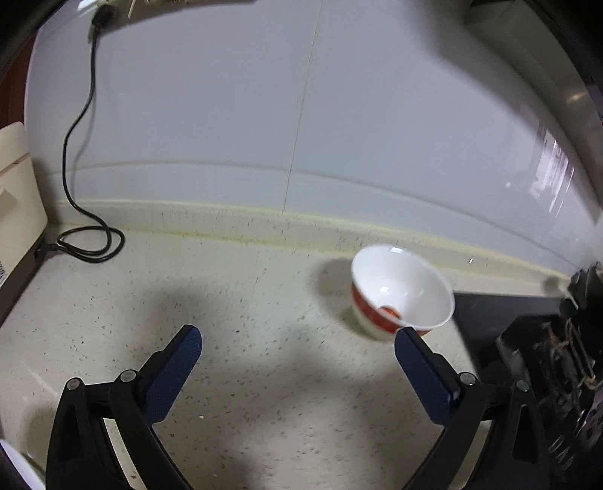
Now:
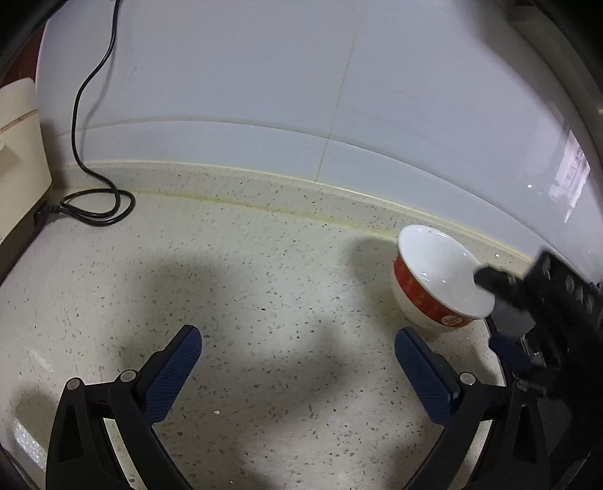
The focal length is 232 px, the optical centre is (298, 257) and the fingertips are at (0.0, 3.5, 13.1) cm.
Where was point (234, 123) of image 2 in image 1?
[206, 164]
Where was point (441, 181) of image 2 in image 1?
[404, 199]
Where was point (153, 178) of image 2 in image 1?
[140, 216]
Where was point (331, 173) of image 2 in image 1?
[296, 203]
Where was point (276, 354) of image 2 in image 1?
[248, 369]
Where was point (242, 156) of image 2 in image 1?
[216, 193]
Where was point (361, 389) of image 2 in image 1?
[325, 396]
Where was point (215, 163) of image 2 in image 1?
[194, 201]
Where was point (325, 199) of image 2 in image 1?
[292, 228]
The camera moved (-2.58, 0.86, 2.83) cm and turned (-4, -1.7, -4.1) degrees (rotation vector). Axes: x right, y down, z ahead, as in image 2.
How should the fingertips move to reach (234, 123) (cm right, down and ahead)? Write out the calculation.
Match in image 1: (206, 164)
Lens distortion: too large to triangulate
Depth by eye ≈ 20.9 cm
Right of the camera ≈ -6.9 cm
Down from the camera ≈ -14.3 cm
From the fingertips = (right, down, depth) - fingertips = (-6.9, -14.3, 20.9) - (0.0, 3.5, 13.1) = (-6.9, -17.8, 7.8) cm
If I closed now, would that point be between the fingertips? no
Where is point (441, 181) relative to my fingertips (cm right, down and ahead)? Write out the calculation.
Match in image 1: (404, 199)
Lens distortion: too large to triangulate
Depth by eye ≈ 23.9 cm
Right of the camera ≈ 18.0 cm
Down from the camera ≈ -9.6 cm
From the fingertips = (right, down, depth) - fingertips = (18.0, -9.6, 23.9) - (0.0, 3.5, 13.1) = (18.0, -13.1, 10.8) cm
If I closed now, would that point be between the fingertips? no
